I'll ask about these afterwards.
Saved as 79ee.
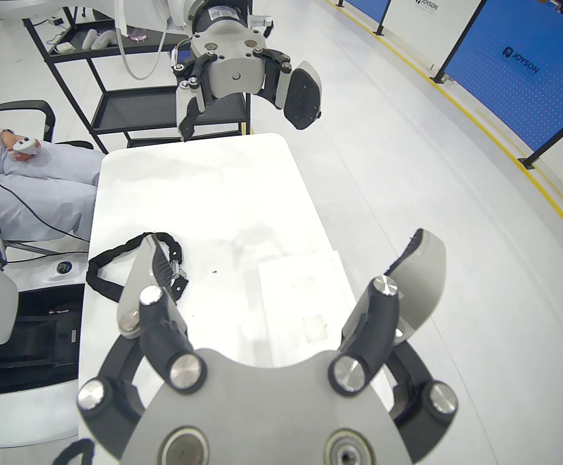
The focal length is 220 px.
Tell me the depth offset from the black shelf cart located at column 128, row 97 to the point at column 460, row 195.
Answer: Approx. 1.8 feet
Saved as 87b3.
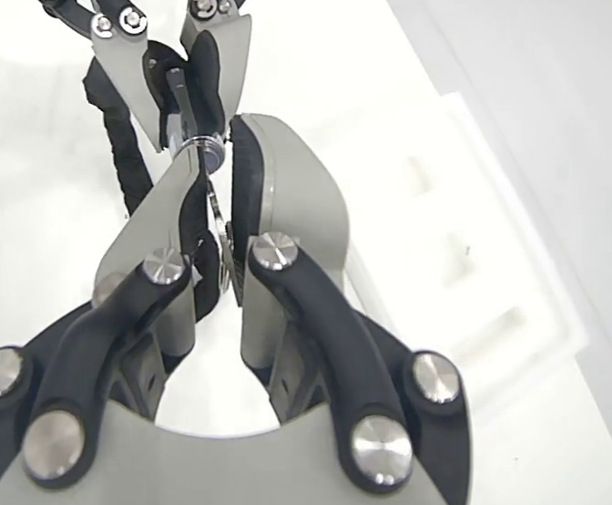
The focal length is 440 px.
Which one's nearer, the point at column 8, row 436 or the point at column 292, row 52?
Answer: The point at column 8, row 436
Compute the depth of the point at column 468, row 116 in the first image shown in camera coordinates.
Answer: Approx. 7.4 feet
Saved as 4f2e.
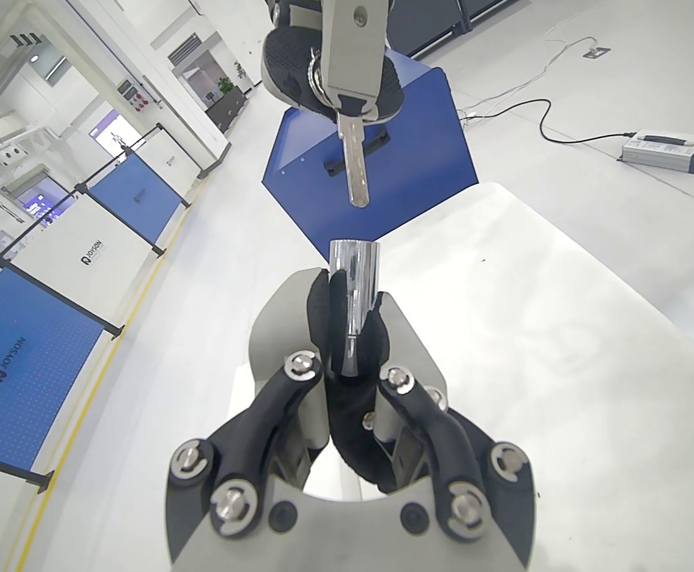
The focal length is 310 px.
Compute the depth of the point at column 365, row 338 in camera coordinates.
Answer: Approx. 0.4 feet
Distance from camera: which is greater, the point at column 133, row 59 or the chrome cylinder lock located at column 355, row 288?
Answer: The point at column 133, row 59
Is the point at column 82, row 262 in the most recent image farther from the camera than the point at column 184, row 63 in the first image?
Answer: Yes
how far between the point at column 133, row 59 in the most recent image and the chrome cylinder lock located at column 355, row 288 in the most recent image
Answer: Approx. 20.5 feet
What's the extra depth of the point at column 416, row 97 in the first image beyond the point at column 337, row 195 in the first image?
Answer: Approx. 2.6 feet
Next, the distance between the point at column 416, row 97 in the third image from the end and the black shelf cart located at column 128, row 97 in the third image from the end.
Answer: Approx. 9.0 feet
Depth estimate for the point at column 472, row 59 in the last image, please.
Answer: Approx. 9.1 feet
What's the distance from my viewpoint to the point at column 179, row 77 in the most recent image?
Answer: Approx. 18.7 feet
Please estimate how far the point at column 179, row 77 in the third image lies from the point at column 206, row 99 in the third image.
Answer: Approx. 2.0 feet
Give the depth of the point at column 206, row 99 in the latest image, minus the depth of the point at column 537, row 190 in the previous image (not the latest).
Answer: 16.0 feet
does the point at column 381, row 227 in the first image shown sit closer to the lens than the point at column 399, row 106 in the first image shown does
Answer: Yes
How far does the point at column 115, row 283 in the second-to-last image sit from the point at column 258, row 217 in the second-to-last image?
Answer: Approx. 0.1 feet
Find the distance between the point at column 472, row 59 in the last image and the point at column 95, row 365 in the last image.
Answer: Approx. 14.7 feet
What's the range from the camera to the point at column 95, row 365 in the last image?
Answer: Approx. 9.2 feet
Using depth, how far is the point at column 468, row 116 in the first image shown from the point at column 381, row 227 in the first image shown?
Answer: Approx. 6.9 feet
